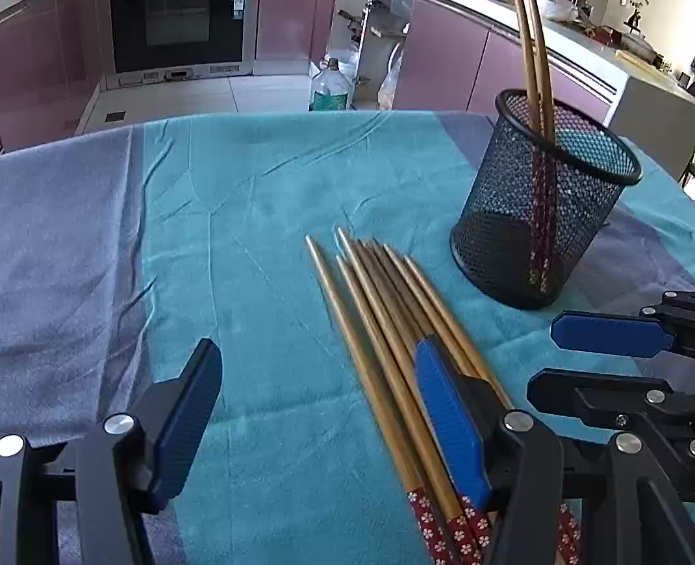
Measure point <76, 539> to point <59, 220>, straight line. (Unit: cm)
Answer: 17.8 cm
Locate a teal tablecloth with one point.
Answer: <249, 187>
please estimate depth for point <375, 30>
(Unit: cm)
Answer: 140.7 cm
Camera distance of the loose chopsticks at pixel <392, 337>? (Unit: cm)
Answer: 18.3 cm
